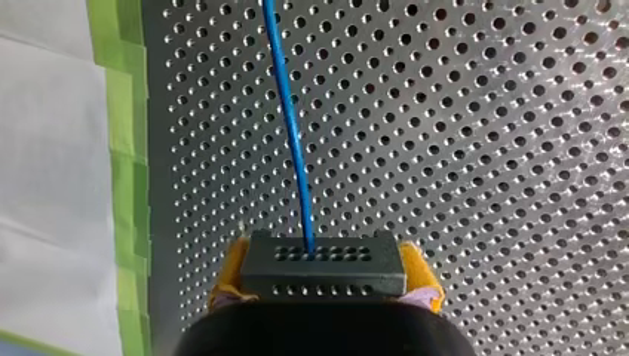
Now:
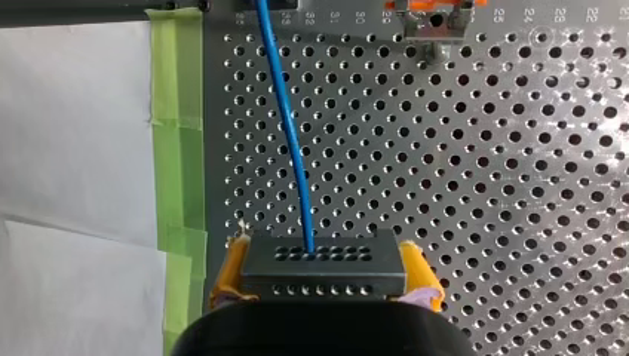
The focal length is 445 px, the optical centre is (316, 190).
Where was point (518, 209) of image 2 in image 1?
[475, 43]
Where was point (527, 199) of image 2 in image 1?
[486, 32]
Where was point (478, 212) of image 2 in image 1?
[434, 44]
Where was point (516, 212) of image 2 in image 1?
[473, 46]
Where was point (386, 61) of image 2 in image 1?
out of view
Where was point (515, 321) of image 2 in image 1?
[452, 158]
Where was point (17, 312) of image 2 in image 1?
out of view
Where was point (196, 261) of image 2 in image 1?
[137, 80]
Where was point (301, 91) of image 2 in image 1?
out of view
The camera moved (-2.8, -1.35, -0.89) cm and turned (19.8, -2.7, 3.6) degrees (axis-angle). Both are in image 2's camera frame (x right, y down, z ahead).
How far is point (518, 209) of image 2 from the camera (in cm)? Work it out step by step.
In image 1: (475, 43)
Lens distortion: small
Without the rotation = (475, 43) rotated by (-19.8, 2.7, -3.6) degrees = (485, 191)
Parallax in x = 485 − 518 = -33 px
Pixels from centre = 485 − 316 = 169 px
Depth = (focal length × move right − pixels from centre × move ahead) / parallax = (445 × (-2.8) − 169 × (-0.89)) / (-33) = (-1246 − (-150.41)) / (-33) = -1095.59 / (-33) = 33.2 cm
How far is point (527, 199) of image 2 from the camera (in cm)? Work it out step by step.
In image 1: (486, 32)
Lens distortion: small
Without the rotation = (486, 32) rotated by (-19.8, 2.7, -3.6) degrees = (494, 180)
Parallax in x = 494 − 527 = -33 px
Pixels from centre = 494 − 316 = 178 px
Depth = (focal length × move right − pixels from centre × move ahead) / parallax = (445 × (-2.8) − 178 × (-0.89)) / (-33) = (-1246 − (-158.42)) / (-33) = -1087.58 / (-33) = 33.0 cm
